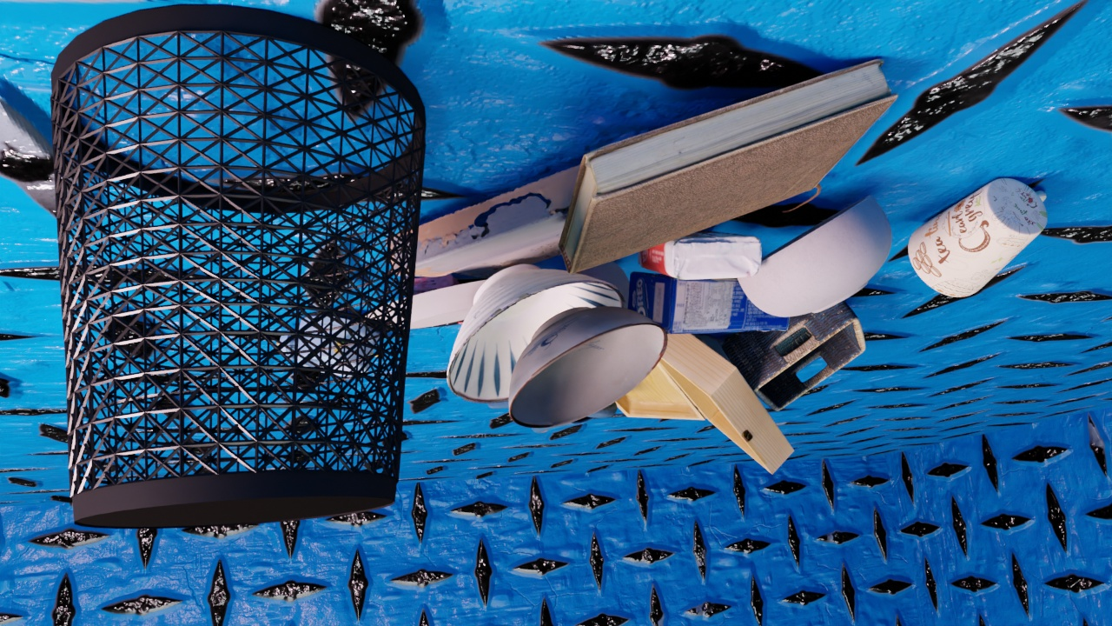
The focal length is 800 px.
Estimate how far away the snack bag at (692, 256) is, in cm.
69.9
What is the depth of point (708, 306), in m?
0.781
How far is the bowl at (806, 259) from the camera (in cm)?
70.0
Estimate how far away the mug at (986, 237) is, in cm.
73.5
